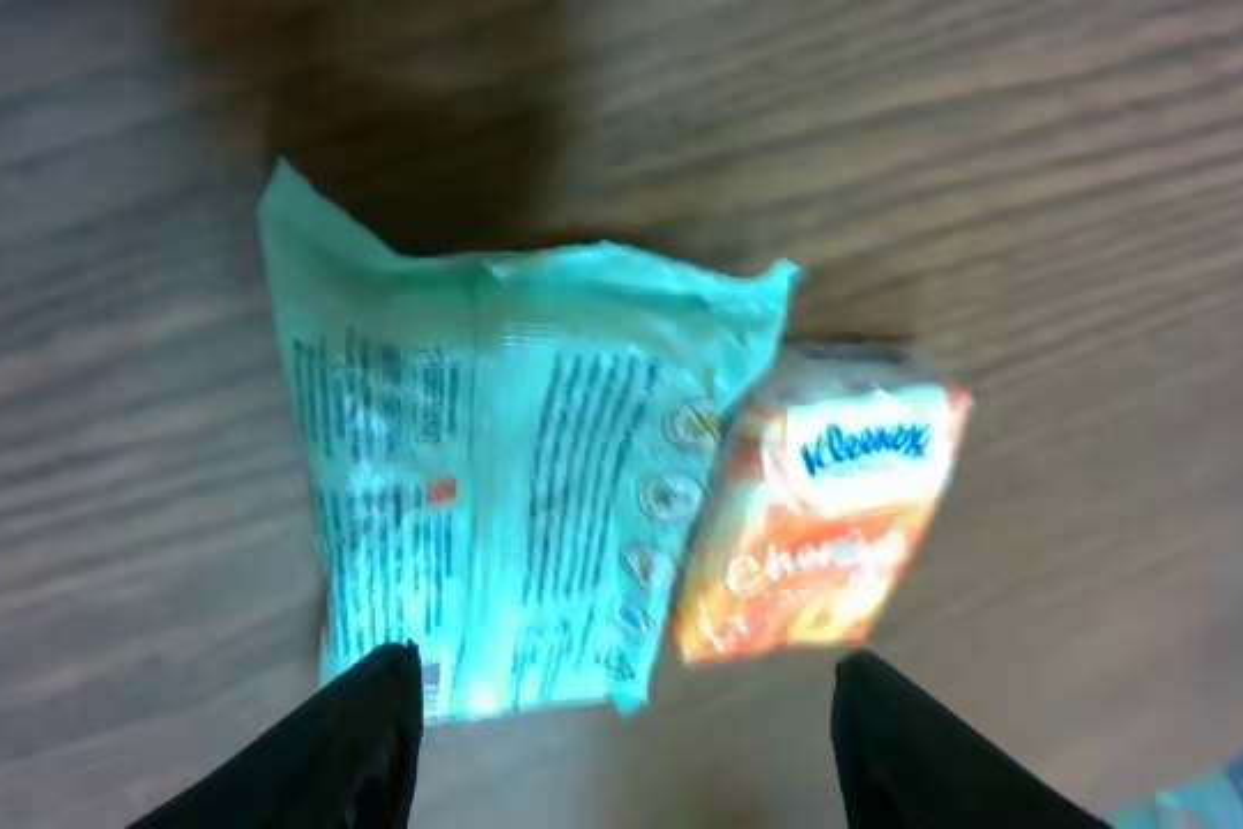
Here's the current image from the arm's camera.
Question: How much length does the orange pack @ x=827, y=535 have (inches)? Tell me briefly.
Answer: Somewhere around 3.0 inches.

Question: What is the distance between the orange pack @ x=827, y=535 and the teal packet @ x=489, y=470, measured point to point (inches)? Tell me briefly.
Answer: Just about 2.9 inches.

